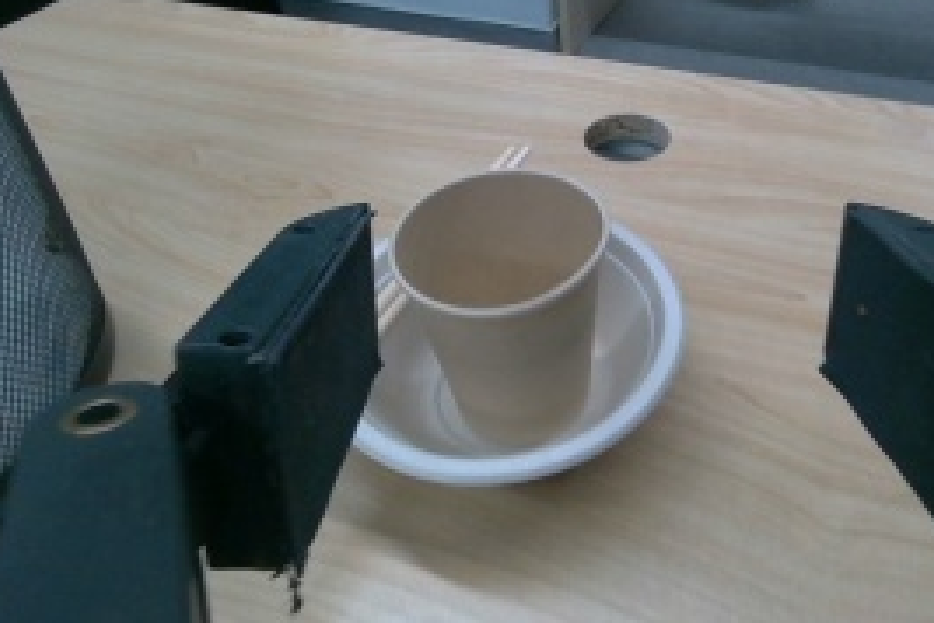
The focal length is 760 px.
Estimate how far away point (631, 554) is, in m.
0.254
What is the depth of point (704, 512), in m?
0.264
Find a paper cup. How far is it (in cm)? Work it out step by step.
Location: (498, 239)
Endpoints: (476, 431), (508, 174)
Apparent size = sqrt((508 - 476)^2 + (431 - 174)^2) = 259 px
Real size ≈ 9.5 cm
Distance from the camera = focal length * real size / apparent size = 760 * 9.5 / 259 = 27.9 cm
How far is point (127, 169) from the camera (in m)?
0.457
